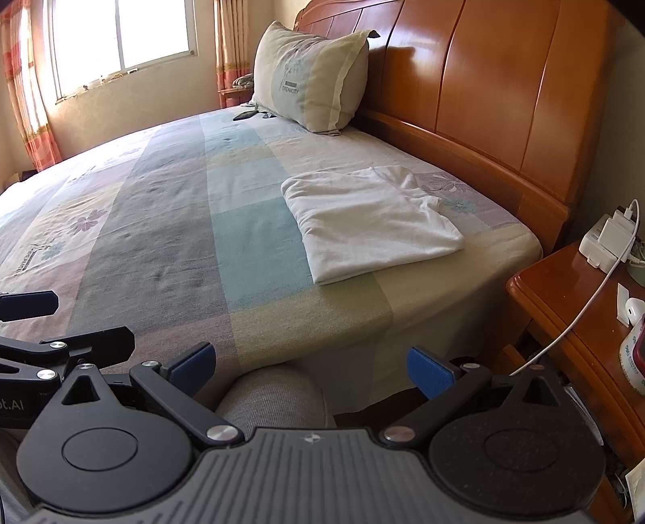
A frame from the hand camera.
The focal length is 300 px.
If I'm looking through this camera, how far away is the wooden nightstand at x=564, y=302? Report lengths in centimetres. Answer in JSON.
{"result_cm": 26.3}
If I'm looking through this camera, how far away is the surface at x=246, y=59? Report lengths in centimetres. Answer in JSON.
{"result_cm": 200.6}
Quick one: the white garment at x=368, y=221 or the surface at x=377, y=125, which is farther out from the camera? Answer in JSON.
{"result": "surface at x=377, y=125"}
